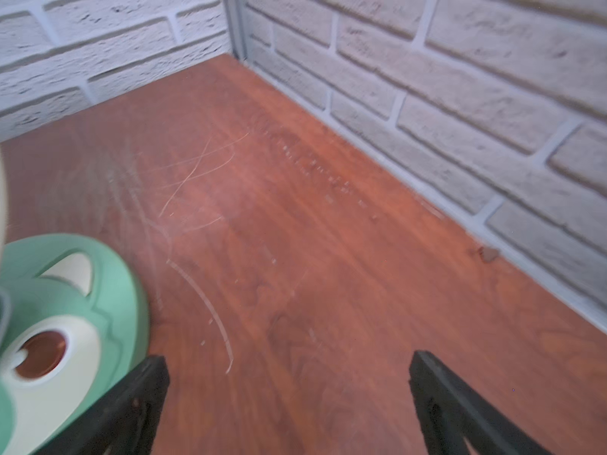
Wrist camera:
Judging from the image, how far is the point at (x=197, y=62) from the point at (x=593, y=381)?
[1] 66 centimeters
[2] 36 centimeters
1
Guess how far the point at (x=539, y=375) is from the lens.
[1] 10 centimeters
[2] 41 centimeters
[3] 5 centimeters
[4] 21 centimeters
4
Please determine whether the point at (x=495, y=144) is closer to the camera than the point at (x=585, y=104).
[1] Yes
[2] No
2
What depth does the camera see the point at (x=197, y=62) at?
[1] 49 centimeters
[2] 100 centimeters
1
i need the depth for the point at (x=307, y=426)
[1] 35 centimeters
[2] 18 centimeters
2
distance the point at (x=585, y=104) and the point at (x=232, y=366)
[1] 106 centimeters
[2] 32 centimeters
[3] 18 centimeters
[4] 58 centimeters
2
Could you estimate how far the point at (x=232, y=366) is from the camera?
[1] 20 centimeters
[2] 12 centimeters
1
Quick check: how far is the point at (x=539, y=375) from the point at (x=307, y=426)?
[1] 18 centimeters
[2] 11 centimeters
1
